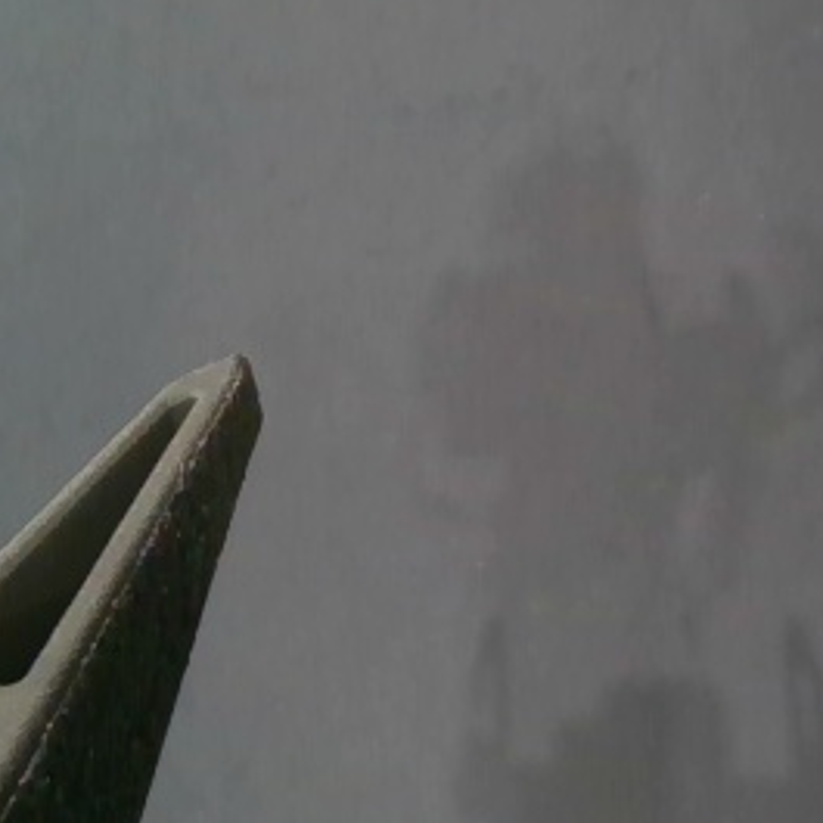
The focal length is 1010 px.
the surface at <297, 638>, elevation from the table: 0 cm
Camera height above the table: 37 cm
